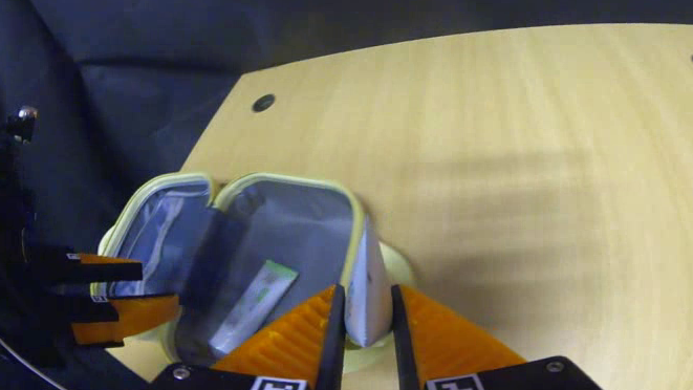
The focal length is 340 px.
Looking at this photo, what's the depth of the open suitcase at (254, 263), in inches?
It's 16.0 inches away.
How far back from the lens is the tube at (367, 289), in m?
It's roughly 0.129 meters from the lens.
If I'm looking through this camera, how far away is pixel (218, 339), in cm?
It's 34.2 centimeters away.
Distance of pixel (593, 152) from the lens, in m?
About 0.342 meters from the camera.
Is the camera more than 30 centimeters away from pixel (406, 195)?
Yes.
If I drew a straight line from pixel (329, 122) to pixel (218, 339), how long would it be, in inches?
~16.1 inches
